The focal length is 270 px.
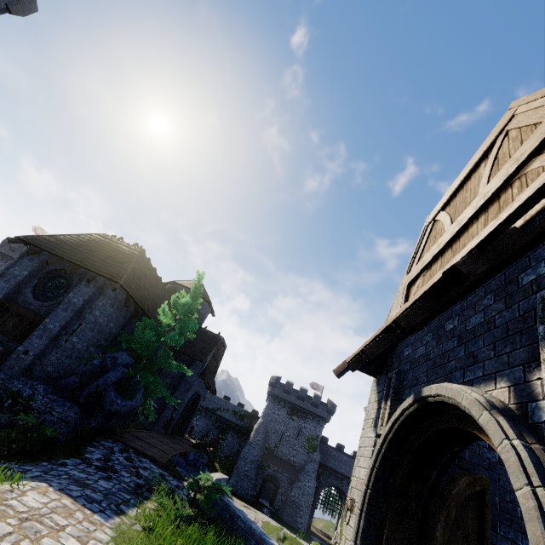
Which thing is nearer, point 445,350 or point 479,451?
point 445,350

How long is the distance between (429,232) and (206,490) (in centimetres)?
929

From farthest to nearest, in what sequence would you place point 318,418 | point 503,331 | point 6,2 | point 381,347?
point 318,418, point 6,2, point 381,347, point 503,331

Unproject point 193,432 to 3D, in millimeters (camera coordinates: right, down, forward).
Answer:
(-13243, 26843, 45812)

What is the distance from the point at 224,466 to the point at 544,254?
52182 millimetres

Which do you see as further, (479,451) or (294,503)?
(294,503)

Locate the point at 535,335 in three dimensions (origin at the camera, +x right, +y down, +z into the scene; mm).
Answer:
(2553, 617, 2648)

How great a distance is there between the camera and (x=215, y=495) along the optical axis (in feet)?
25.0

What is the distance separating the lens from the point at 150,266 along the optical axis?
1898cm

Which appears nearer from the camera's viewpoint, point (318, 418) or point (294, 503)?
point (294, 503)

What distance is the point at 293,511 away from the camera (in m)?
38.1

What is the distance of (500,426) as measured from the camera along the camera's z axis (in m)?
2.34

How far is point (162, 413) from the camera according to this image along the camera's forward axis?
2188 cm

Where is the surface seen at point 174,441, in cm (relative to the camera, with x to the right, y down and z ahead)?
(-724, 1255, 2023)

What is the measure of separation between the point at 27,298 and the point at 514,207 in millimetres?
18602

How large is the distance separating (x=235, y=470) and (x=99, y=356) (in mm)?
36810

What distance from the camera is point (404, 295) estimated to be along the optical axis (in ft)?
22.9

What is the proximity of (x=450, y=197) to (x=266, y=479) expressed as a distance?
48186 millimetres

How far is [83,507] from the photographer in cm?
555

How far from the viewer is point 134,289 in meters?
15.6

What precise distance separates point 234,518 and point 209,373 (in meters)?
19.1

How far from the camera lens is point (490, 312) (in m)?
3.43

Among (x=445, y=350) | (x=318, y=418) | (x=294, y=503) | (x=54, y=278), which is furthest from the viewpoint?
(x=318, y=418)
